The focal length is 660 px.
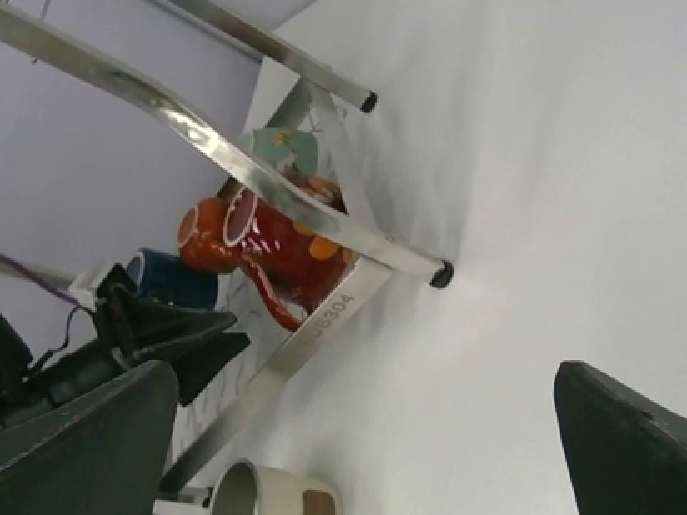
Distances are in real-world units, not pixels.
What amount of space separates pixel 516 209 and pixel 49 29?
32.6 cm

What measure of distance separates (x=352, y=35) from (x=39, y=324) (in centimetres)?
53.5

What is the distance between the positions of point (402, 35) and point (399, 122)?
115 millimetres

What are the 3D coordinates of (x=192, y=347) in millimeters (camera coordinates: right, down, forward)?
(-119, 72, 525)

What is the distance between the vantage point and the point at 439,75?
0.621 meters

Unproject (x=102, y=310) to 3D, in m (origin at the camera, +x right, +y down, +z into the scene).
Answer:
(-0.205, 0.046, 0.567)

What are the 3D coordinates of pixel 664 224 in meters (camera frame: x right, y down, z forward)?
(0.189, -0.020, 0.375)

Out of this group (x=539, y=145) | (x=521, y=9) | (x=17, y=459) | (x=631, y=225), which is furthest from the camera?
(x=521, y=9)

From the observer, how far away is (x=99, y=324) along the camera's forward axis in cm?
55.5

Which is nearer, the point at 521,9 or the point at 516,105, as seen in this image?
the point at 516,105

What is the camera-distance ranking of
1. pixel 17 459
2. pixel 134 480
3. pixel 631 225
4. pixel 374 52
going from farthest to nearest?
pixel 374 52, pixel 631 225, pixel 134 480, pixel 17 459

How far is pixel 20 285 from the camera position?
2.764ft

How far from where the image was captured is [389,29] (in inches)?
28.77

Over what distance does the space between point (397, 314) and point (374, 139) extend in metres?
0.211

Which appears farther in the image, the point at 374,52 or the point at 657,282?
the point at 374,52

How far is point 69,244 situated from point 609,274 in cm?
72.0

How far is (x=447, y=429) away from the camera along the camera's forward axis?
46.1 centimetres

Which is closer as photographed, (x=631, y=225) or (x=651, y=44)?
(x=631, y=225)

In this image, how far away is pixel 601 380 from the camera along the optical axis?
0.123m

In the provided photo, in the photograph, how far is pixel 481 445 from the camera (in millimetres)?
432

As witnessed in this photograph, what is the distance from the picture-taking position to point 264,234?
52.4 cm

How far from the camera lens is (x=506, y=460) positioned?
411 mm

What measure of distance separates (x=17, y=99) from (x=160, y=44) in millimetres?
222
